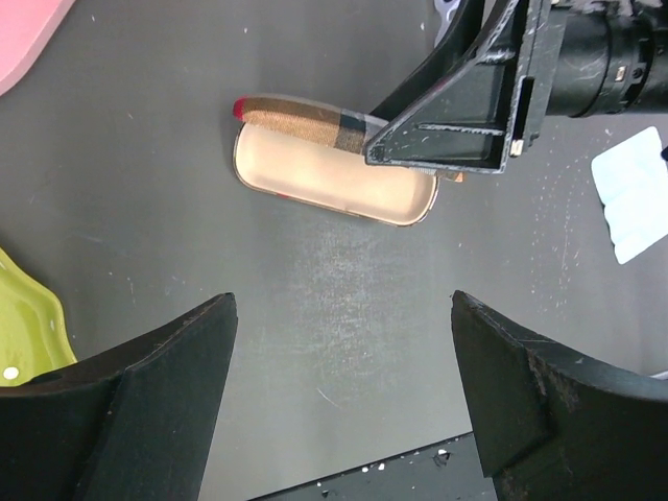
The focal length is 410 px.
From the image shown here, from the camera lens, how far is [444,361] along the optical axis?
401mm

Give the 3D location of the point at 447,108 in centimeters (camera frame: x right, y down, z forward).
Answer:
(6.0, -8.0, 22.6)

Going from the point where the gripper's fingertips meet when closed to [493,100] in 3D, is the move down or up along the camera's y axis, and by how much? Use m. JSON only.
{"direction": "up", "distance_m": 0.102}

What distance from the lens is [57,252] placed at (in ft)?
0.902

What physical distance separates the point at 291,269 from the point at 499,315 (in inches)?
9.31

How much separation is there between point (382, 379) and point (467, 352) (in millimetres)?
260

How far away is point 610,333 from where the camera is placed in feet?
1.630

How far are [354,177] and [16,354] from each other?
0.266m

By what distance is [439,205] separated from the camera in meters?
0.395

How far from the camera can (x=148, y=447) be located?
8.4 cm

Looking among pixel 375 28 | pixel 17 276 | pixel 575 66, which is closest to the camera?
pixel 575 66

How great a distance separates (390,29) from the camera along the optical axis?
37.0 centimetres

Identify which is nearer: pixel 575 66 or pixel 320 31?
pixel 575 66

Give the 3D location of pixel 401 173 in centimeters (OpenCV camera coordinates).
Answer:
(5.1, -6.4, 33.8)

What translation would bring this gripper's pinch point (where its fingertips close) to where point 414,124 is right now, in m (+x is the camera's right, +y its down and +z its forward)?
(0.042, -0.091, 0.083)

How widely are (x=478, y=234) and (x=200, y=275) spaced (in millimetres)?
270

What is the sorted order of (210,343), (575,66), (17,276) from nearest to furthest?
(210,343), (575,66), (17,276)

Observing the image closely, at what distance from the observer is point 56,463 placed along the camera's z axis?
61 mm

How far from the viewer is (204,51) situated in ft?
1.011

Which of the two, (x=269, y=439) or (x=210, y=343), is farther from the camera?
(x=269, y=439)

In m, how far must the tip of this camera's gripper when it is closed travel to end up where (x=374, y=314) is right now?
0.226

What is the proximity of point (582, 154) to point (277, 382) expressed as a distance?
0.423m

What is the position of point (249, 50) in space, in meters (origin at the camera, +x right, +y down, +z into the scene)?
(-0.071, -0.159, 0.322)

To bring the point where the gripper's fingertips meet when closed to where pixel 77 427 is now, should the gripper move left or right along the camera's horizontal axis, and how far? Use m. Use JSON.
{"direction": "left", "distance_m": 0.041}

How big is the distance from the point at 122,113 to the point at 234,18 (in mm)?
114

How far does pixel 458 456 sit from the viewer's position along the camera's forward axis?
1.343 feet

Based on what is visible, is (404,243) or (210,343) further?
(404,243)
